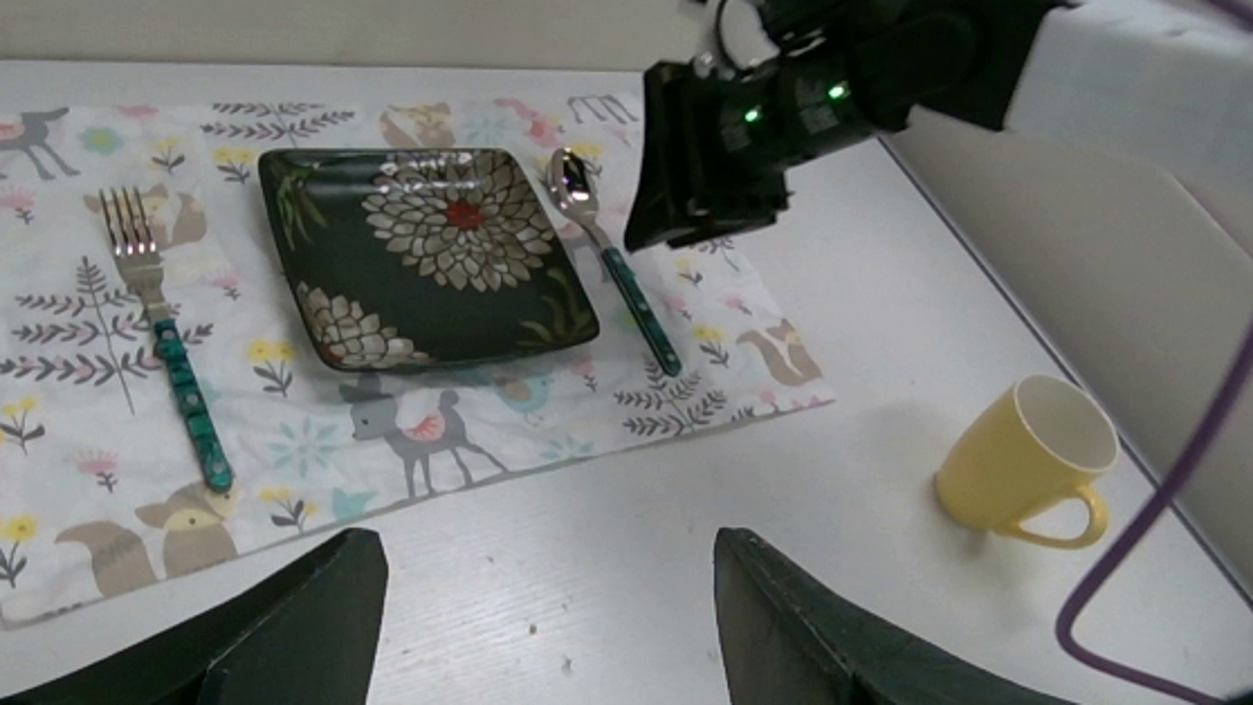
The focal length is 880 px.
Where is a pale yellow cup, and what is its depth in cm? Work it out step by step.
Pixel: (1034, 452)
Edges: (1013, 535), (1050, 378)
Span in pixels = sqrt((1050 - 1013)^2 + (535 - 378)^2) = 161 px
Physical span ≈ 11.2 cm
Distance from the camera = focal length * physical span / span in pixels = 880 * 11.2 / 161 = 61.2 cm
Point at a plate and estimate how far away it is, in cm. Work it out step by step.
Pixel: (425, 257)
Edges: (283, 262), (568, 258)
Span in pixels = sqrt((568 - 283)^2 + (262 - 258)^2) = 285 px
Physical span ≈ 19.2 cm
Distance from the camera = focal length * physical span / span in pixels = 880 * 19.2 / 285 = 59.3 cm
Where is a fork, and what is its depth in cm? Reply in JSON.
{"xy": [131, 234], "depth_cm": 53.9}
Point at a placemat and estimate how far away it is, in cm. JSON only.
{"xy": [95, 504], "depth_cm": 44.2}
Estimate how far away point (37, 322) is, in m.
0.487
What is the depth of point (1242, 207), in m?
0.695
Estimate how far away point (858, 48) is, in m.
0.419
